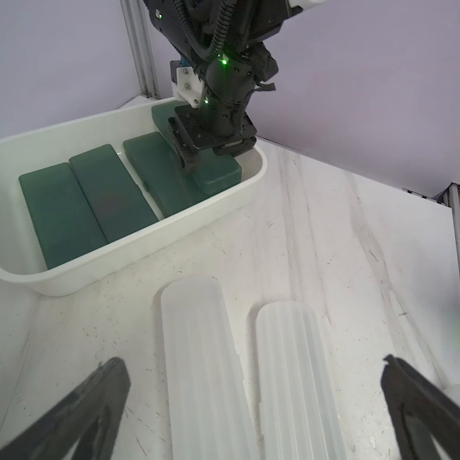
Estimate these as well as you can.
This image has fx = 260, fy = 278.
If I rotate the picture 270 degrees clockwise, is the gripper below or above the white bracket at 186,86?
above
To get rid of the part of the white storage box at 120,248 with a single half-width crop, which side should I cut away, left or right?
left
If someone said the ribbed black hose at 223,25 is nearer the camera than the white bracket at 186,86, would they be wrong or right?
right
